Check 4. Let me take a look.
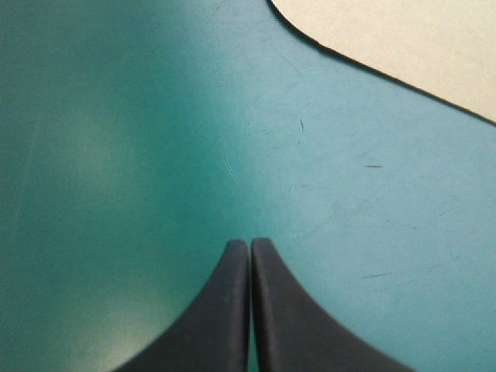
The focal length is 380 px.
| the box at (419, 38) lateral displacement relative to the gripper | Right 0.12 metres |
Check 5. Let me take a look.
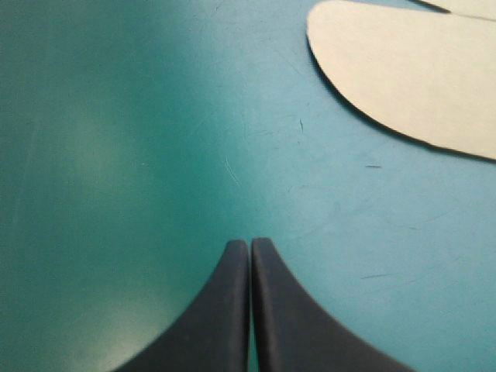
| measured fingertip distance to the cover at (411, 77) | 0.19 metres |
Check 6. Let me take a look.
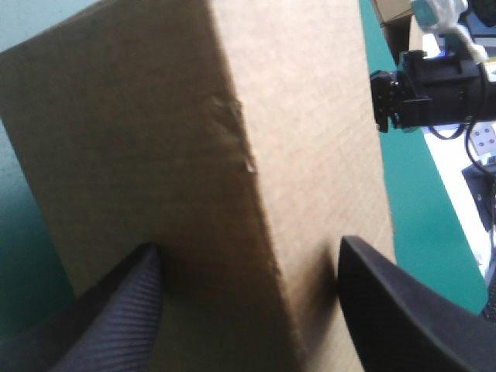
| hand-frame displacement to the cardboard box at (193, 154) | Left 0.02 metres, up 0.04 metres, back 0.01 metres |
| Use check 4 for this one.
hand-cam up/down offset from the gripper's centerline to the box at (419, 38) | Up 0.06 metres |
